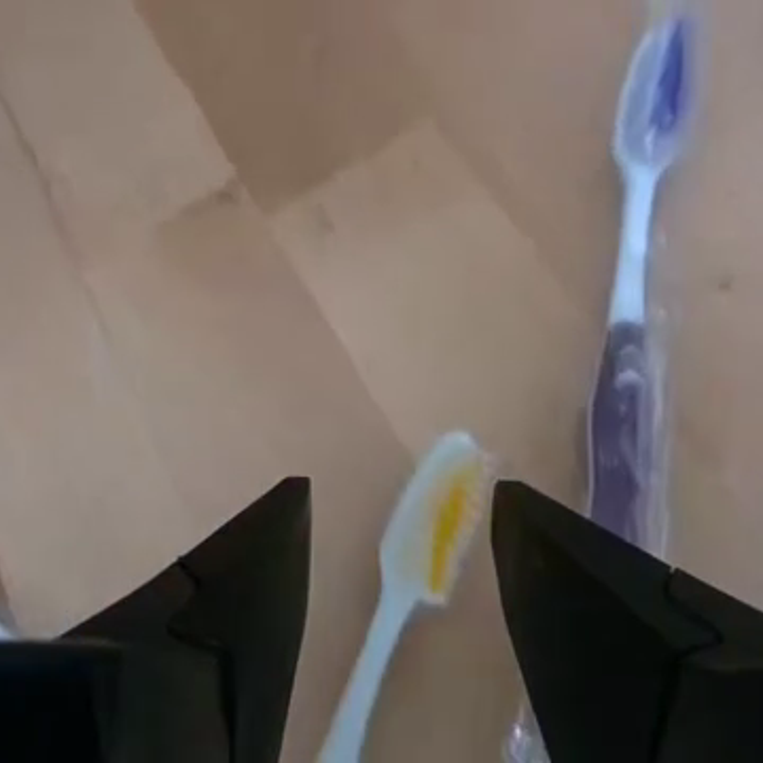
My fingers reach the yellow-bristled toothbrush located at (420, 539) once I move 6 millimeters right, 18 millimeters down and 19 millimeters forward.
